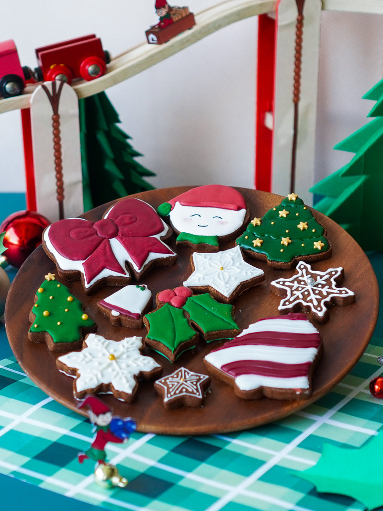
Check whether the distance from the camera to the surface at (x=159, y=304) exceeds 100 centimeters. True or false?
false
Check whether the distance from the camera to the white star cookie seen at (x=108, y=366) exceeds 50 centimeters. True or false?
true
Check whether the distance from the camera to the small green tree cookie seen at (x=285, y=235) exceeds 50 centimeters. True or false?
true
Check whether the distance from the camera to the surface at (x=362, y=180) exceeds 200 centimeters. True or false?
false
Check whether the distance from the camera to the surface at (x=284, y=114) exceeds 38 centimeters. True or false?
true
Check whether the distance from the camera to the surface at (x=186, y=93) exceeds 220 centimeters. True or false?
false
